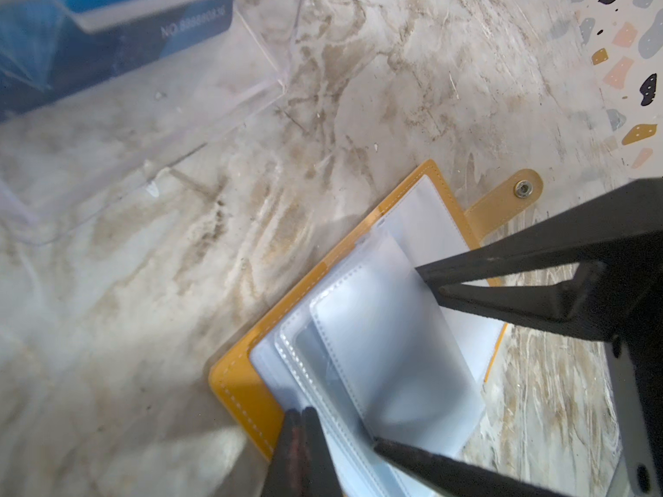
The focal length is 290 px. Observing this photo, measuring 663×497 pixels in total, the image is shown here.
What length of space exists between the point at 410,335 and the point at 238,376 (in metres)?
0.07

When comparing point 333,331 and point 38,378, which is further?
point 333,331

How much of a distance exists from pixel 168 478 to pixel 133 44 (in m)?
0.11

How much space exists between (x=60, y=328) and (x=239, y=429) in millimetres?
56

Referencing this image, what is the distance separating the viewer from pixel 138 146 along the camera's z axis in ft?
0.28

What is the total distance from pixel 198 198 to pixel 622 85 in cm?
77.0

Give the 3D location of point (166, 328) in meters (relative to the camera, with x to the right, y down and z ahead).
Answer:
(-0.049, 0.022, 0.081)

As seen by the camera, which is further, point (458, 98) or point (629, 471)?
point (458, 98)

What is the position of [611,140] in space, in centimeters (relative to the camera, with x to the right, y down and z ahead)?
(42.6, -15.4, 51.3)

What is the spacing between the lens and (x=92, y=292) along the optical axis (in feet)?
0.24

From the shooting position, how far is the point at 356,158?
147 mm

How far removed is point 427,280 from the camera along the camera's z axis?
12.8cm

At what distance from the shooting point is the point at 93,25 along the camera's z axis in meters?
0.07

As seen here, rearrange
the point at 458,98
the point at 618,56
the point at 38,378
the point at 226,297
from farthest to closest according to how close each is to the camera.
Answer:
1. the point at 618,56
2. the point at 458,98
3. the point at 226,297
4. the point at 38,378

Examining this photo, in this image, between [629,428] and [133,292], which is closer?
[133,292]

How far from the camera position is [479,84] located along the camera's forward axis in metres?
0.25

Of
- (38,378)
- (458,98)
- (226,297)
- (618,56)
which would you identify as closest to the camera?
(38,378)

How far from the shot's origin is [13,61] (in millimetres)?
59

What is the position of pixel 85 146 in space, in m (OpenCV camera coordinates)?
(-0.069, -0.027, 0.076)

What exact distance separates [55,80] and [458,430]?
179 millimetres

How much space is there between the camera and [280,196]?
11.5 centimetres

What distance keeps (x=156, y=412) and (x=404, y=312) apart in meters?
0.10

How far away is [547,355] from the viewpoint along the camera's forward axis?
22.9 cm
